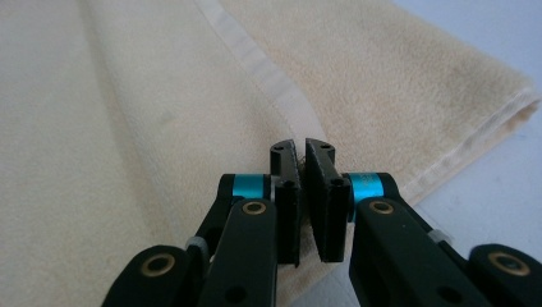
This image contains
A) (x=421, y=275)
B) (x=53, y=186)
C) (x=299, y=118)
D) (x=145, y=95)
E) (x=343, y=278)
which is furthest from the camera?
(x=145, y=95)

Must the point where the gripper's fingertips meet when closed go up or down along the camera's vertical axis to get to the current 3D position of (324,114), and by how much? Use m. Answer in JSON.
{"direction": "up", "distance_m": 0.026}

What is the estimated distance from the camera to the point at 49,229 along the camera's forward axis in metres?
0.127

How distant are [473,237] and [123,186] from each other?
0.156 meters

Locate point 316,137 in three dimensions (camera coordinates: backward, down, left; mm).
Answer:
(-115, -6, -19)

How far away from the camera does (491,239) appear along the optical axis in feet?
0.353

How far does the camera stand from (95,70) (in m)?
0.187

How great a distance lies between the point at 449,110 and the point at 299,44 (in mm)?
99

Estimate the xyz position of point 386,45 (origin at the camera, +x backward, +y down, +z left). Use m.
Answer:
(-0.168, -0.065, -0.070)

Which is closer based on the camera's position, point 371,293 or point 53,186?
point 371,293

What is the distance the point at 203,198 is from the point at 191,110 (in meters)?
0.056

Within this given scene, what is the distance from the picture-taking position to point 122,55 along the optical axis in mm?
192

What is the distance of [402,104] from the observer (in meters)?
0.136

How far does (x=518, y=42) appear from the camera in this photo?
16.3cm

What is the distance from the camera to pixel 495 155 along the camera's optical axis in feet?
0.415

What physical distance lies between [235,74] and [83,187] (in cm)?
9.7

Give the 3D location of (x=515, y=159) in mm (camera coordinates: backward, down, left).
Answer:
(-124, 3, -111)

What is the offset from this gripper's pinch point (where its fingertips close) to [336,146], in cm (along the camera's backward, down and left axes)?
(-1.0, -0.9, -2.0)

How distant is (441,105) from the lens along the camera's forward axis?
12.7 centimetres

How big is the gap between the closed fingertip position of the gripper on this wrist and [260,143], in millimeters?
17

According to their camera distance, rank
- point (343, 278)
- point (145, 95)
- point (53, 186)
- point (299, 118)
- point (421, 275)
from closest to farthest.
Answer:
1. point (421, 275)
2. point (343, 278)
3. point (299, 118)
4. point (53, 186)
5. point (145, 95)

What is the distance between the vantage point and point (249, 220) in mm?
64

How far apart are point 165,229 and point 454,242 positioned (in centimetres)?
11.5

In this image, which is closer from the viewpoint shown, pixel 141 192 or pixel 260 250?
pixel 260 250

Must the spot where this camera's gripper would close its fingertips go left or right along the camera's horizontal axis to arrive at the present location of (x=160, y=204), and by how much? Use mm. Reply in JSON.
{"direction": "left", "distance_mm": 60}

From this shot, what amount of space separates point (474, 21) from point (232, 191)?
0.197 meters

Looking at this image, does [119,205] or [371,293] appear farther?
[119,205]
